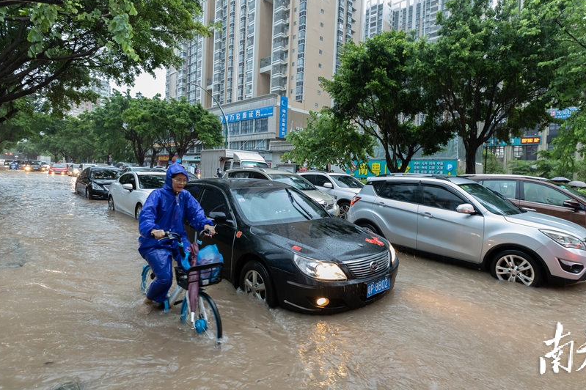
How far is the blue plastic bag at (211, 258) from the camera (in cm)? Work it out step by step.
Endpoints: (210, 244), (210, 281)
Real span ~ 32.1 cm
Span in pixels = 281 - 244 = 37 px
Focal length ~ 350 px
Distance = focal length * real span / span in pixels = 350 * 32.1 / 37 = 303.6 cm
